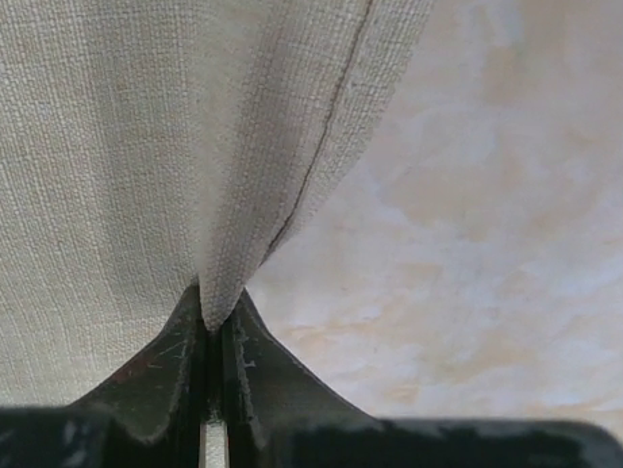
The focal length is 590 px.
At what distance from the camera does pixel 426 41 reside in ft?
0.40

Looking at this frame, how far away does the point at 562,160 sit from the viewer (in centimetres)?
15.0

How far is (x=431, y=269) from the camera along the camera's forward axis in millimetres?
162

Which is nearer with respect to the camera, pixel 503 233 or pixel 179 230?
pixel 179 230

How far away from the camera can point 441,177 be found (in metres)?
0.14

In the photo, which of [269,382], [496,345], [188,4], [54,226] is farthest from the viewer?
[496,345]

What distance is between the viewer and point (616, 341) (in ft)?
0.65

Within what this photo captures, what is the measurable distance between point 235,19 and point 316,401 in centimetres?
7.2

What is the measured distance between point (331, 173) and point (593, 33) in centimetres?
6.3

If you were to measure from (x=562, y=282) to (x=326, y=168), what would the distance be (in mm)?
84

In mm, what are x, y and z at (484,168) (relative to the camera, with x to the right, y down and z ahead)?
(41, -16, 146)

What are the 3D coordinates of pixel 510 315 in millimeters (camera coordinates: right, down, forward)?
(57, 24, 179)

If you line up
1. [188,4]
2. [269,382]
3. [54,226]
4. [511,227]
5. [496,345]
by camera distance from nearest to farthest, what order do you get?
[269,382]
[188,4]
[54,226]
[511,227]
[496,345]

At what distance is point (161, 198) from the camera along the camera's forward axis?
0.13 m

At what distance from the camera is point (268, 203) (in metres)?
0.13

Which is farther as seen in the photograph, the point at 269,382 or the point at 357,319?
the point at 357,319

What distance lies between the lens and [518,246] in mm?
164

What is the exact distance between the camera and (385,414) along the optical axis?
0.640 feet

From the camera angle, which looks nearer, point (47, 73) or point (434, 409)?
point (47, 73)

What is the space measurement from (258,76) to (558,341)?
0.427 feet

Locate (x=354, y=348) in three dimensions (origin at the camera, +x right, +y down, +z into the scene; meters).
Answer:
(0.012, 0.033, 0.173)

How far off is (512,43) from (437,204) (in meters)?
0.04

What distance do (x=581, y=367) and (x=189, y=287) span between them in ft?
0.44
